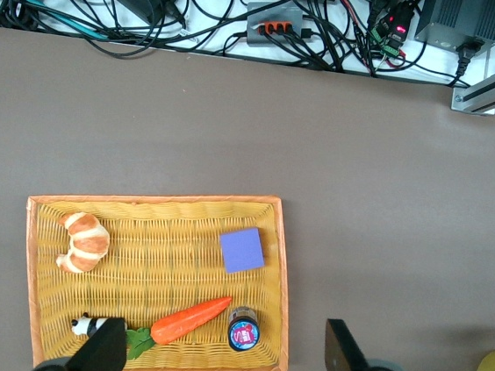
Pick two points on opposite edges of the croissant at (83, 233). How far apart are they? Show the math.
Actual size ≈ 9.4 cm
Edge pixels: (81, 272), (85, 213)
Size in the image = √((85 - 81)² + (272 - 213)²) = 59 px
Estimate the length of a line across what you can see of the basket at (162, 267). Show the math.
Actual size ≈ 39.6 cm
Edge pixels: (28, 285), (286, 285)
Size in the image = 286 - 28 = 258 px
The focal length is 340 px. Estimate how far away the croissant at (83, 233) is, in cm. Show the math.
Depth = focal length · actual size / size in the image = 340 · 9.4 / 59 = 54.2 cm
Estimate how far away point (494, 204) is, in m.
0.61
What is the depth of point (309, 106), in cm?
60.3
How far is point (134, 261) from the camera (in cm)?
58.3
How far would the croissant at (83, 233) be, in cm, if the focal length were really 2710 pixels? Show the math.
Depth = focal length · actual size / size in the image = 2710 · 9.4 / 59 = 431.8 cm
